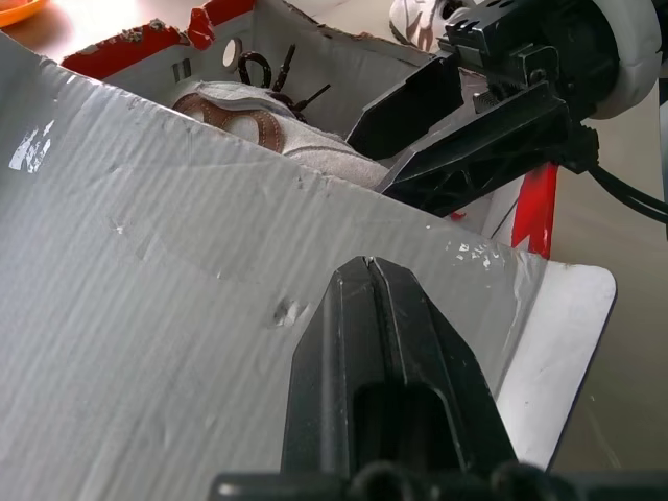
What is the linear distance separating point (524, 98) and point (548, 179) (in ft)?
0.098

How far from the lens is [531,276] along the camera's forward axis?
11.1cm

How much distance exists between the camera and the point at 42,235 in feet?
0.374

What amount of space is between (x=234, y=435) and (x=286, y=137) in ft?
0.320

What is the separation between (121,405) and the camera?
100 mm

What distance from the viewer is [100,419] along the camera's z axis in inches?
3.92

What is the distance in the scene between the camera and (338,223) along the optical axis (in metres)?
0.110

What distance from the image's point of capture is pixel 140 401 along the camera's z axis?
10.0 centimetres

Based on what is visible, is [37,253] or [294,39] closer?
[37,253]

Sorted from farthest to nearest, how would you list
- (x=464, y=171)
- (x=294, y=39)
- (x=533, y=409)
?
(x=294, y=39) > (x=464, y=171) > (x=533, y=409)

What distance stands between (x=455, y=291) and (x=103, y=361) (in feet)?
0.307

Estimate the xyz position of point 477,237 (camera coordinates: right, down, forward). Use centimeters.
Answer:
(4.0, -0.4, 11.6)

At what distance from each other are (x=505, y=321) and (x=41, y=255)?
0.417 ft

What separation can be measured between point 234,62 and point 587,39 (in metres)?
0.185

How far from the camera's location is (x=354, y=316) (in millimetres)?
71

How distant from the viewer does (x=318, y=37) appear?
0.789 feet

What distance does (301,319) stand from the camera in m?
0.104

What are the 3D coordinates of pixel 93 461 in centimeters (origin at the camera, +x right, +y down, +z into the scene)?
(-5.8, 5.0, 9.7)

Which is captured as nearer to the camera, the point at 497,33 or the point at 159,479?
the point at 159,479

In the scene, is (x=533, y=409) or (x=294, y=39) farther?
(x=294, y=39)

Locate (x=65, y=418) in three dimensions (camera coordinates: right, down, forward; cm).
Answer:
(-6.7, 4.1, 10.0)

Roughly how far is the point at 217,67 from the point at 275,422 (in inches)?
8.02

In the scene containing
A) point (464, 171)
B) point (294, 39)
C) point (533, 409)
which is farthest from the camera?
point (294, 39)
